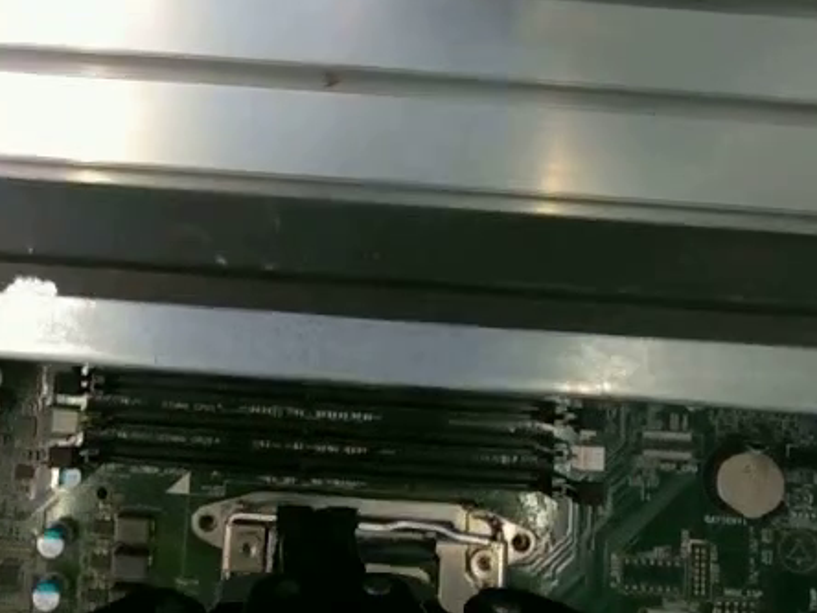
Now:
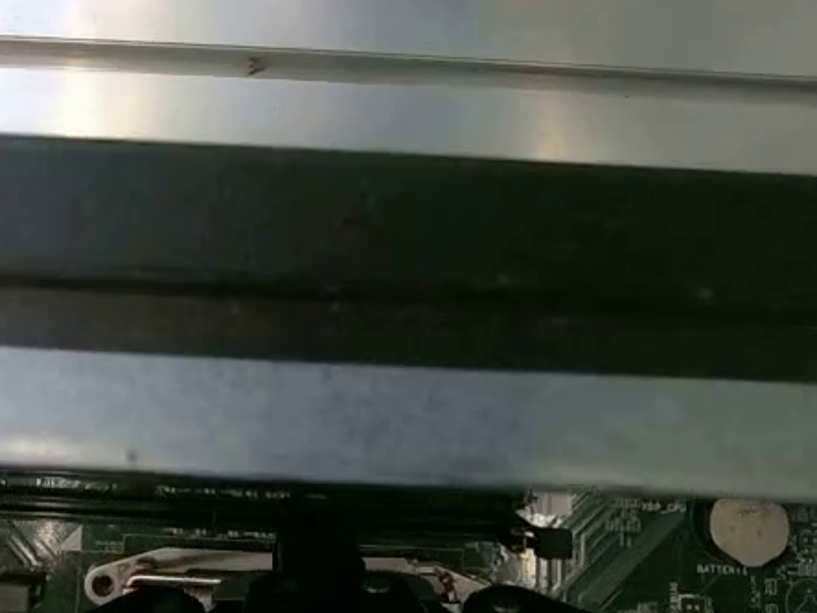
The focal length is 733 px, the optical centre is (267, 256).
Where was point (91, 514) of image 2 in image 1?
[197, 463]
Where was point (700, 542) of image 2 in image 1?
[708, 496]
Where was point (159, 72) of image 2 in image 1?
[247, 85]
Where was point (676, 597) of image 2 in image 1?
[686, 542]
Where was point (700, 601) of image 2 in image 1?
[706, 545]
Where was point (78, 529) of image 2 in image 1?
[186, 475]
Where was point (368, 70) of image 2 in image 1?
[430, 87]
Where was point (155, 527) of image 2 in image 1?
[251, 475]
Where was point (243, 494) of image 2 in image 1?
[326, 449]
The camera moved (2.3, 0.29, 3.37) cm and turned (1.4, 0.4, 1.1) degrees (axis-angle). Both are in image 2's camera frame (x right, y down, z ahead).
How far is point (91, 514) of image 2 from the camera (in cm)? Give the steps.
Match in image 1: (197, 463)
Lens distortion: small
With the camera's turn undone = (197, 463) rotated by (-1.4, -0.4, -1.1) degrees = (195, 484)
Disparity in x = 195 - 91 = 104 px
Pixels from centre = 195 - 267 = -72 px
Depth = (focal length * move right - pixels from centre * move ahead) / disparity = (733 * 2.3 - (-72) * 3.37) / 104 = (1685.9 - (-242.64)) / 104 = 1928.54 / 104 = 18.5 cm
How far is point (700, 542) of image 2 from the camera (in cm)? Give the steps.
Match in image 1: (708, 496)
Lens distortion: small
With the camera's turn undone = (708, 496) rotated by (-1.4, -0.4, -1.1) degrees = (709, 506)
Disparity in y = 506 - 542 = -36 px
Pixels from centre = 506 - 256 = 250 px
Depth = (focal length * move down - pixels from centre * move ahead) / disparity = (733 * 0.29 - 250 * 3.37) / (-36) = (212.57 - 842.5) / (-36) = -629.93 / (-36) = 17.5 cm
